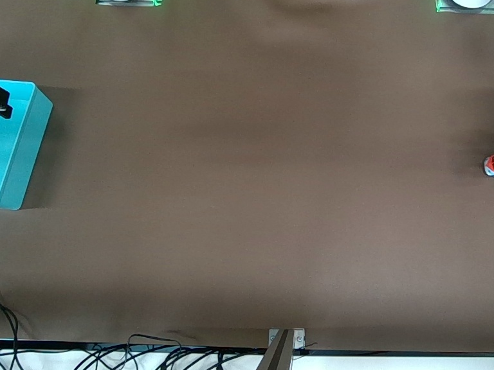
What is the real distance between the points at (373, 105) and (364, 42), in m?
0.20
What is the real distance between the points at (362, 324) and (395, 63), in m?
0.69
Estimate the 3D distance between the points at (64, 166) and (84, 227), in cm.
17.6
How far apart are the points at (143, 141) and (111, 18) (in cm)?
41.0
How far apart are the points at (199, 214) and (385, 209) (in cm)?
46.8
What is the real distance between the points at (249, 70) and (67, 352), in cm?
82.2
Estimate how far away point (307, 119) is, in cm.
112.9
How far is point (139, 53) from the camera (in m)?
1.20
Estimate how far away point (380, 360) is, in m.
0.95
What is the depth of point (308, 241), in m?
1.03
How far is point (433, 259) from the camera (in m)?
1.02
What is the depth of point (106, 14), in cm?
124.1
